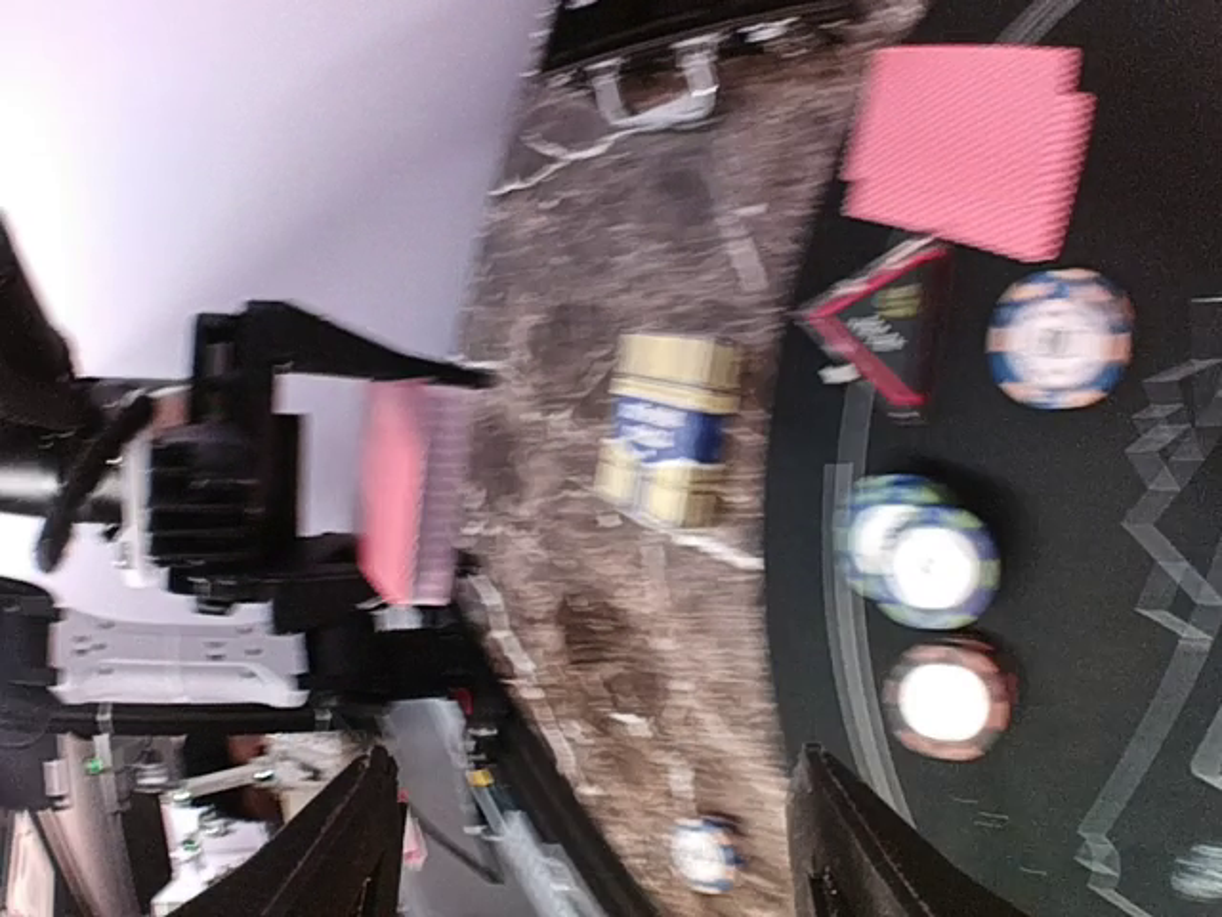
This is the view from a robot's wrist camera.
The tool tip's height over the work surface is 0.16 meters.
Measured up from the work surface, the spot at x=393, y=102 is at 0.11 meters.
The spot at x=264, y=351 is 0.20 meters above the work surface.
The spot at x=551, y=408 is 0.00 meters above the work surface.
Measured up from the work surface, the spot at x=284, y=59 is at 0.22 meters.
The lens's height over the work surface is 0.21 meters.
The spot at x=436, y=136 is 0.06 meters above the work surface.
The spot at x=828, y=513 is 0.00 meters above the work surface.
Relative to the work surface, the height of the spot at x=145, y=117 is 0.34 meters.
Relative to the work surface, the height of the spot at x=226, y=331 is 0.22 meters.
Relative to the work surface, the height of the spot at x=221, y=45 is 0.28 meters.
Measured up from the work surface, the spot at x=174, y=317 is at 0.27 meters.
